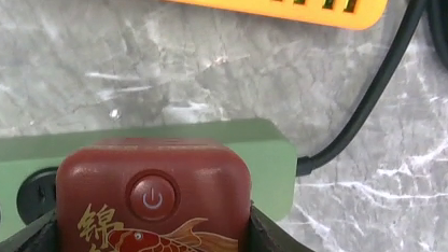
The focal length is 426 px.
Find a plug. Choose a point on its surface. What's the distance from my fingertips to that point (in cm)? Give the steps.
Where the fingertips would meet: pixel (153, 214), depth ≈ 14.9 cm
Plug: pixel (153, 239), depth ≈ 12.2 cm
Forward = object depth - fingertip depth = 12.2 - 14.9 = -2.7 cm
Right of the fingertips ≈ 0.1 cm
Down from the fingertips ≈ 0.4 cm
Straight-line distance = √(forward² + right² + down²) = √((-2.7)² + 0.1² + 0.4²) = 2.7 cm
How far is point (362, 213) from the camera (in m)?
0.25
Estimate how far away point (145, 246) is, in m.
0.12
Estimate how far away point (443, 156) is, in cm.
24.4
